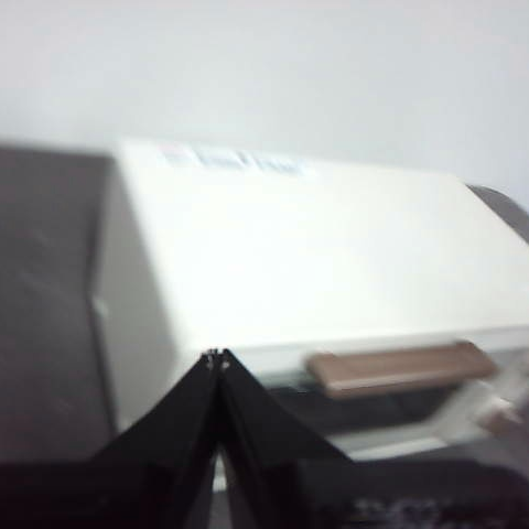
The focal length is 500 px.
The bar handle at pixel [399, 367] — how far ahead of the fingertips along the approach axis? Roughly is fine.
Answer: roughly 16 cm
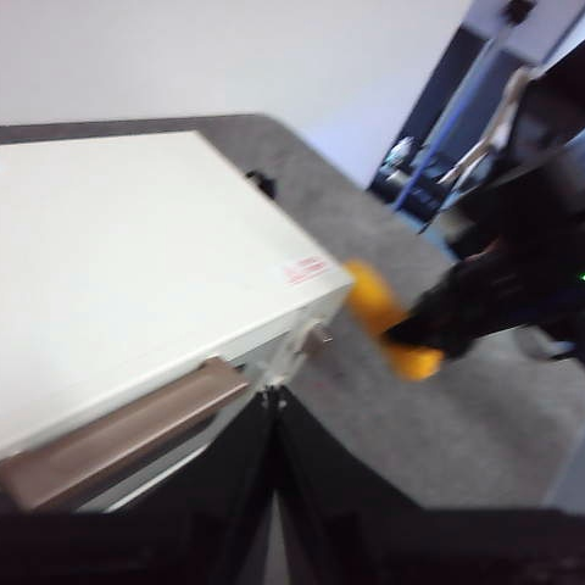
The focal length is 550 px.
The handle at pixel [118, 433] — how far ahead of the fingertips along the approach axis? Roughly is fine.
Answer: roughly 12 cm
